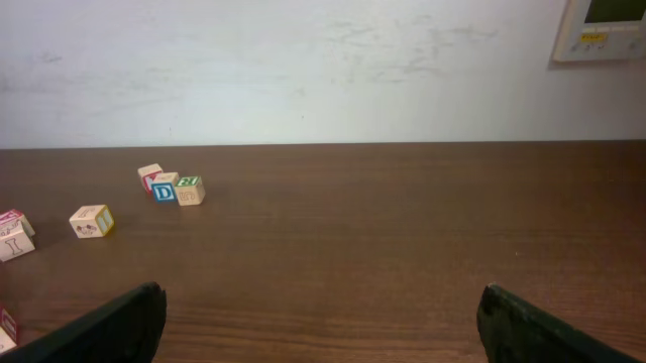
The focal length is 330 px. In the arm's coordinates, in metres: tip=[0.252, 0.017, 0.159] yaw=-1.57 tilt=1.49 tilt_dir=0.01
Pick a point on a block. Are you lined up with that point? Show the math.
Block: at (91, 221)
Where the gripper would land, going straight down: below the image
Offset right in the image ~ -0.286 m
Offset up in the image ~ 0.249 m
Image right, in the arm's axes = (cos(yaw), sin(yaw)) = (cos(-1.57), sin(-1.57)) = (0.001, -1.000)
Image up, in the arm's axes = (-sin(yaw), cos(yaw)) = (1.000, 0.001)
Move = offset right * image right + offset up * image up = -0.286 * (0.001, -1.000) + 0.249 * (1.000, 0.001) = (0.249, 0.286) m
New position = tip + move = (0.252, 0.017) + (0.249, 0.286) = (0.501, 0.303) m
Length of the move = sqrt(0.249**2 + 0.286**2) = 0.379 m
Lined up (within 0.02 m)? 0.379 >= 0.02, so no
